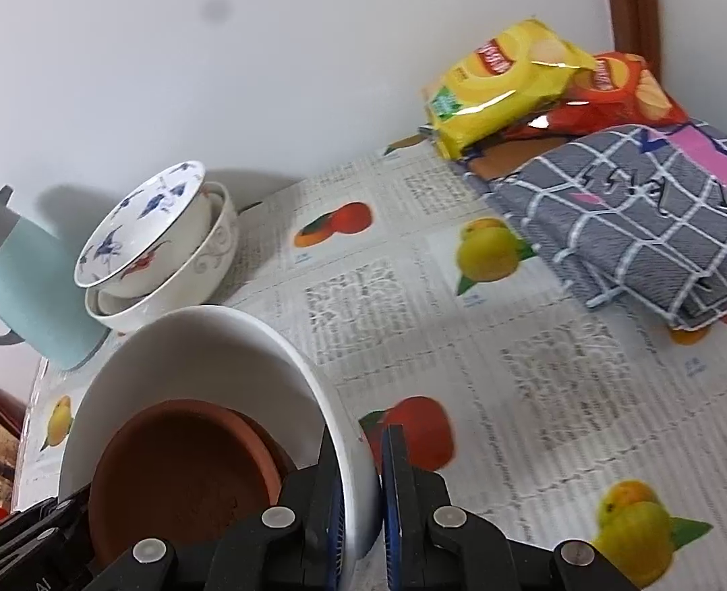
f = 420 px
Operator: which is nearer, pixel (529,525) or pixel (301,224)
1) pixel (529,525)
2) pixel (301,224)
Robot: 1) pixel (529,525)
Operator: From the camera's point of view, is pixel (309,173) or pixel (453,86) farther away?
1) pixel (309,173)
2) pixel (453,86)
Robot: 1) pixel (309,173)
Operator: I need to know which is nearer the camera, pixel (276,573) or pixel (211,102).
1) pixel (211,102)
2) pixel (276,573)
Robot: 2) pixel (276,573)
Operator: Report the depth value at pixel (274,36).
1) 0.388 metres
2) 0.261 metres
Robot: 1) 0.388 metres
Operator: Kindly provide the distance between pixel (274,36) and pixel (301,224).
1) 0.126 metres
2) 0.220 metres
Robot: 2) 0.220 metres
Operator: From pixel (309,173), how far is pixel (529,525)?
1) 0.649 metres
2) 0.317 metres
3) 0.454 metres
Robot: 3) 0.454 metres
